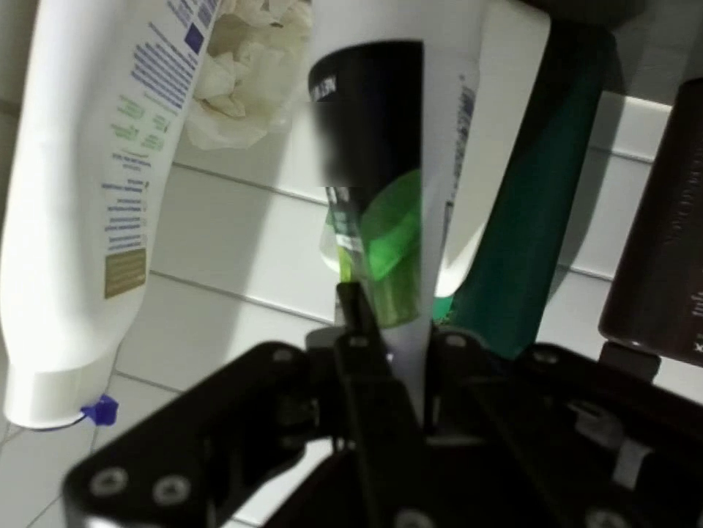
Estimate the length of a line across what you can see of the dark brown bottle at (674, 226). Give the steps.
True size ~ 12.9 cm
Opposite edges: (674, 105), (674, 358)
Size in the image = 358 - 105 = 253 px
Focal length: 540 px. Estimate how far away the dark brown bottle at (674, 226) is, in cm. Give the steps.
Distance from the camera = focal length * true size / size in the image = 540 * 12.9 / 253 = 27.5 cm
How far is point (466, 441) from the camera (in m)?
0.098
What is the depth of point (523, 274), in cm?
24.9
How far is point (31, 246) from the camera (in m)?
0.169
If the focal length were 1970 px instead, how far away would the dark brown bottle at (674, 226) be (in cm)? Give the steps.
Distance from the camera = focal length * true size / size in the image = 1970 * 12.9 / 253 = 100.4 cm
